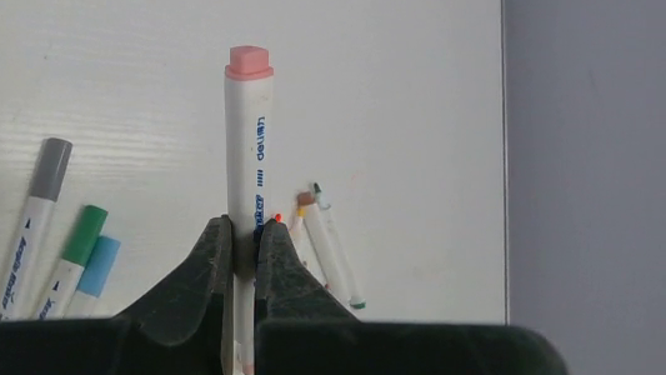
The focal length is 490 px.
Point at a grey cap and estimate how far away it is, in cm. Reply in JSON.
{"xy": [50, 169], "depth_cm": 23.7}
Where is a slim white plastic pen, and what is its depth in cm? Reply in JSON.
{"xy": [248, 74], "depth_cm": 12.6}
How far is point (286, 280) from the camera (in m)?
0.094
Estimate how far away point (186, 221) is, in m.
0.296
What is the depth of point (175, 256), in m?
0.290
